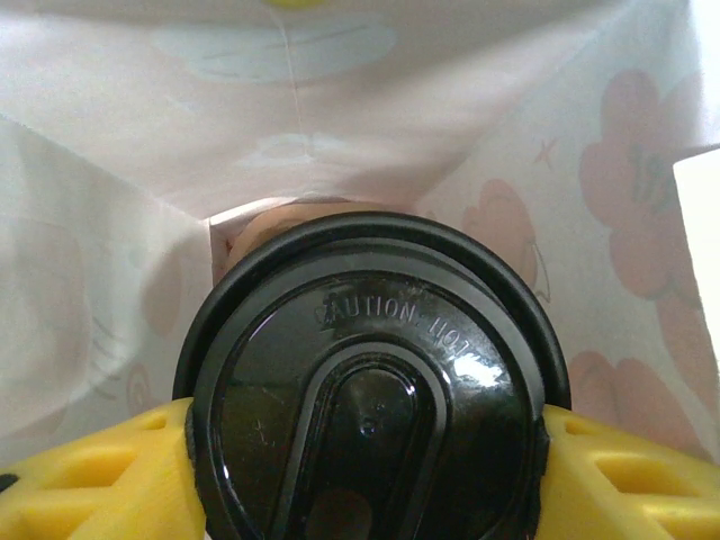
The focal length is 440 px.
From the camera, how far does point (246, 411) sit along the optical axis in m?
0.083

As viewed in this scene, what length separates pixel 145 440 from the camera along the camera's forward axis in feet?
0.241

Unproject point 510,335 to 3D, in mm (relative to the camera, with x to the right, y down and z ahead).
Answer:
(28, 12, 80)

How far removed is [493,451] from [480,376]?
0.014 metres

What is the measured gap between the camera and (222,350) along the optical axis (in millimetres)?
82

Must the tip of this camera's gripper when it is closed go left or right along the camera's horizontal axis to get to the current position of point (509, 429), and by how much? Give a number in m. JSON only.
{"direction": "right", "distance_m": 0.026}

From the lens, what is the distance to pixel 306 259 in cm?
8.2

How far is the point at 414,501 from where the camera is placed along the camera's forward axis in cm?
7.8

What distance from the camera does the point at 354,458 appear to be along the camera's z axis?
8.2 cm

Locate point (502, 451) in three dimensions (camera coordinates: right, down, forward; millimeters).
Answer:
(26, 34, 80)

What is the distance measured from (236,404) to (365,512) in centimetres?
3.1

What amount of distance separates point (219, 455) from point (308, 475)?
17 mm

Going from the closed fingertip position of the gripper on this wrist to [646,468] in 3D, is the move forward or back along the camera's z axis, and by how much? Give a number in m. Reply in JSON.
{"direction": "back", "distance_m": 0.025}

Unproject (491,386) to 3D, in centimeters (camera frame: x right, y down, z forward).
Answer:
(2.4, 2.2, 8.1)

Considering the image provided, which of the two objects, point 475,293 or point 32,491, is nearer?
point 32,491

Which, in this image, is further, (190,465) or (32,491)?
(190,465)

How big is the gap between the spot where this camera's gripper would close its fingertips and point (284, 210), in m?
0.135

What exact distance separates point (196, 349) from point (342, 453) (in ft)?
0.120

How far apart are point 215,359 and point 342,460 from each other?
3.0cm

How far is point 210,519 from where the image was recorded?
0.264 feet

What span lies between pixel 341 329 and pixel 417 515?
36 mm

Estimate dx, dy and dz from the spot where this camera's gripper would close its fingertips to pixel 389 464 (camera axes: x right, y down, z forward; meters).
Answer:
(0.004, 0.002, -0.012)

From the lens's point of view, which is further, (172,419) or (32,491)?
(172,419)

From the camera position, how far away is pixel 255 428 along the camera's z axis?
83 millimetres

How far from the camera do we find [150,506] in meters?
0.069
